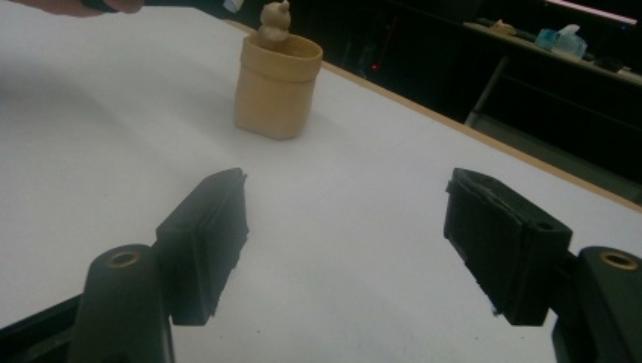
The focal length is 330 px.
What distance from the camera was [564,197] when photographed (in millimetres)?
348

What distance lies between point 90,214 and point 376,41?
2.002 m

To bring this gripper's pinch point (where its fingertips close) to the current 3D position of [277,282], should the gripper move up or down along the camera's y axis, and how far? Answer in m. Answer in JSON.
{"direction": "down", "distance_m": 0.048}

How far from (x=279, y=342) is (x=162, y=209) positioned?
4.22 inches

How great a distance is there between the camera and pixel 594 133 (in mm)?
1389

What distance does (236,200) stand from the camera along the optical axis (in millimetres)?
90

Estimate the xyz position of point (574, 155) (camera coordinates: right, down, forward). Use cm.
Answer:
(113.3, -11.6, 145.5)

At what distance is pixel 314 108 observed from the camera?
38.3cm

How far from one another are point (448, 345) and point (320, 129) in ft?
0.754

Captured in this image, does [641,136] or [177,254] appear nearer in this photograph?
[177,254]

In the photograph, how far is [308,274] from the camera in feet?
0.608

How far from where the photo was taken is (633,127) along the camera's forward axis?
4.301ft

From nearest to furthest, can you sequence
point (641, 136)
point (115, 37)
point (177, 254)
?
point (177, 254), point (115, 37), point (641, 136)

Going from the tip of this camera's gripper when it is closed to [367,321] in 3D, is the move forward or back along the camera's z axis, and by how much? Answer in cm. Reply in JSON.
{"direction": "forward", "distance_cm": 5.7}

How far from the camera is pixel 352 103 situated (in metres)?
0.426

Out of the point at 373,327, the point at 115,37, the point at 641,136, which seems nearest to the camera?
the point at 373,327

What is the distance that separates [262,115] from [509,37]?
1.180 m

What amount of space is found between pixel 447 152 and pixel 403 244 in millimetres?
187

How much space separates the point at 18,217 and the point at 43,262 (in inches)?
1.47

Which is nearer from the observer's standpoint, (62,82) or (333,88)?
(62,82)

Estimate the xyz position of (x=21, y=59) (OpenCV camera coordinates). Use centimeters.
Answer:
(-28.1, -11.5, 30.9)

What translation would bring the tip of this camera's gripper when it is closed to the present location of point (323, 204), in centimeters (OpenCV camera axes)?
(-0.7, 1.1, 12.8)

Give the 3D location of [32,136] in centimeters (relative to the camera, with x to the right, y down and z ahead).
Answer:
(-19.7, -3.0, 22.4)

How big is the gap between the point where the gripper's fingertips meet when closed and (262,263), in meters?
0.091

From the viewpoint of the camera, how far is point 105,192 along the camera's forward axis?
0.198m

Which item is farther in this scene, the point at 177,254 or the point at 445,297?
the point at 445,297

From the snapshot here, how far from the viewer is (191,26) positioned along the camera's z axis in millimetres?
532
